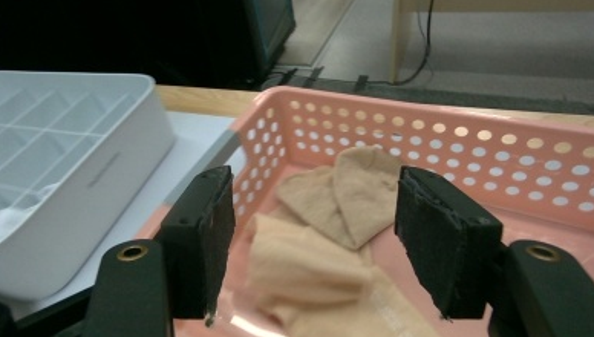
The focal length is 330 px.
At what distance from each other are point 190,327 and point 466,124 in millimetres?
244

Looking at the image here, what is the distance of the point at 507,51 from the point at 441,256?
77.14 inches

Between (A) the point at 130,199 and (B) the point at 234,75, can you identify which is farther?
(B) the point at 234,75

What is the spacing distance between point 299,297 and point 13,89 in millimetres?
484

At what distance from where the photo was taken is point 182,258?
6.8 centimetres

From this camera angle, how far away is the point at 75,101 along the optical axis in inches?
16.69

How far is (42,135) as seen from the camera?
0.357 metres

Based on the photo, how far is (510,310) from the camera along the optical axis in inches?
2.51

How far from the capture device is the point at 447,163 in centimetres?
26.4

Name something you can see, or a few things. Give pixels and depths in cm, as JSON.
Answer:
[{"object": "white compartment box", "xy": [80, 179], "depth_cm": 27.3}, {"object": "pink perforated basket", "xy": [502, 164], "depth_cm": 24.4}]

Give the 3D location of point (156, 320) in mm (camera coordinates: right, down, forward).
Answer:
(-21, 23, 50)

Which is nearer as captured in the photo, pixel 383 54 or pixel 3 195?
pixel 3 195

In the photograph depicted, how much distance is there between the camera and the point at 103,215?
11.95 inches

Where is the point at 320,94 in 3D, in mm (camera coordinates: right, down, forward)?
(20, -62, 278)

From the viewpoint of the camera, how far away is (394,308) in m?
0.223

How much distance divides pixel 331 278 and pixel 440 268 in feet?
0.479

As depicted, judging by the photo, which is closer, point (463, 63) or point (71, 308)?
point (71, 308)

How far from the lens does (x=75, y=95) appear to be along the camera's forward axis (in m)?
0.418
